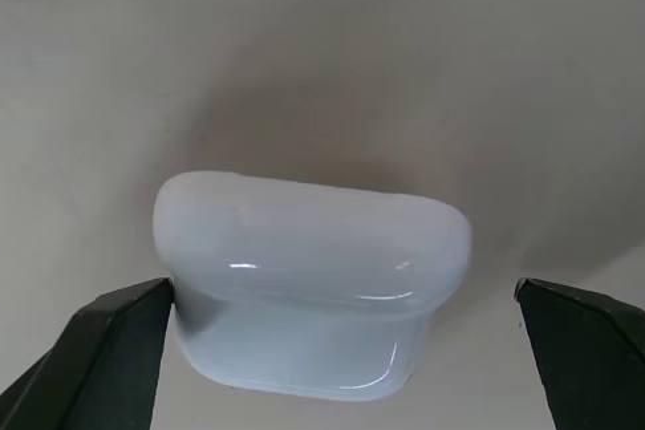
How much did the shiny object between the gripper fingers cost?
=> I can't tell its price from a photo.
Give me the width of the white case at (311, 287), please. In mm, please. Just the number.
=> 46
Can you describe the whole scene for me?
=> A shiny white item with a wider upper part and a narrower lower part rests on a smooth, plain grey-beige surface. Two dark gripper fingers reach in from the bottom corners, one on each side of it. Soft shadows fall across the surface, and small bright reflections show on the item.
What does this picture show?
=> A glossy white object with rounded edges sits on a plain greyish surface, with dark gripper fingers at the lower left and right.
